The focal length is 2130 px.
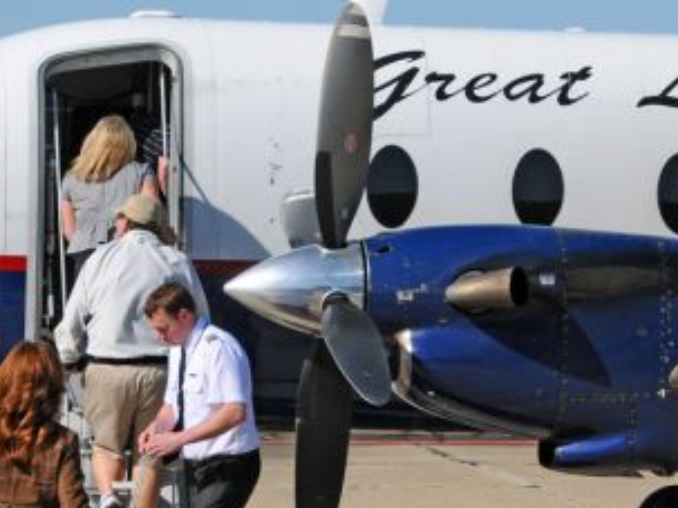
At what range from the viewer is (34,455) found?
7574mm

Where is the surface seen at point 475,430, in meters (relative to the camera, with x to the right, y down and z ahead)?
(0.77, 0.99, 11.97)

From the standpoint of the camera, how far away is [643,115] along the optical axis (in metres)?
13.8

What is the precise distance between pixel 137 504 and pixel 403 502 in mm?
7719

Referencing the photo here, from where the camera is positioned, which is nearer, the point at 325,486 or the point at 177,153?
the point at 325,486

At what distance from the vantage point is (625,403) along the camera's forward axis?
36.8 ft

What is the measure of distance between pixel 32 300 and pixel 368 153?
9.39 feet

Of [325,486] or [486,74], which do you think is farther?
[486,74]

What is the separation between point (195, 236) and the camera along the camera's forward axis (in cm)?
1327

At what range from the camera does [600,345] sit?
1119 centimetres

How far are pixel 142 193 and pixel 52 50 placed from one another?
222 centimetres

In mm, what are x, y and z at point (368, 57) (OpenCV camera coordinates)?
(155, -1052, 11448)

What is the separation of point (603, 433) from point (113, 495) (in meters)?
2.59

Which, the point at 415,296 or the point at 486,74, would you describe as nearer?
the point at 415,296

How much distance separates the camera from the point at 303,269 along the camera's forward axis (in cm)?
1102

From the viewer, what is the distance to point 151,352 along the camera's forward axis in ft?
36.6

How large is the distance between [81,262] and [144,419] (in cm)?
168

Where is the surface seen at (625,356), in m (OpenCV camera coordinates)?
(1.50, 0.54, 11.20)

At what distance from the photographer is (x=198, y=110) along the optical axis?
1335 centimetres

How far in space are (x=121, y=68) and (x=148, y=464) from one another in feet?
13.7

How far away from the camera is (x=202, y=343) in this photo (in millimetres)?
10168
